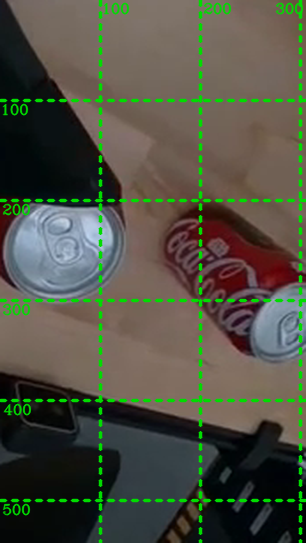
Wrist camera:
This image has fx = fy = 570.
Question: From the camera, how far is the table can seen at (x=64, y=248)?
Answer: 25.6 cm

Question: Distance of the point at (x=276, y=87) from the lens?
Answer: 39.7 cm

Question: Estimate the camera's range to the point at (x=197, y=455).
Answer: 181.9 cm

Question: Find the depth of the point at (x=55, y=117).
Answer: 7.8 cm

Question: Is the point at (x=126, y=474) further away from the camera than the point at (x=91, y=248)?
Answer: yes

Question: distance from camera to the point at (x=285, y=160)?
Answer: 42.6 cm

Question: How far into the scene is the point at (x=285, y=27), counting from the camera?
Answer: 38.0 cm

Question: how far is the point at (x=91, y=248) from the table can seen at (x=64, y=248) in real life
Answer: 1.2 cm

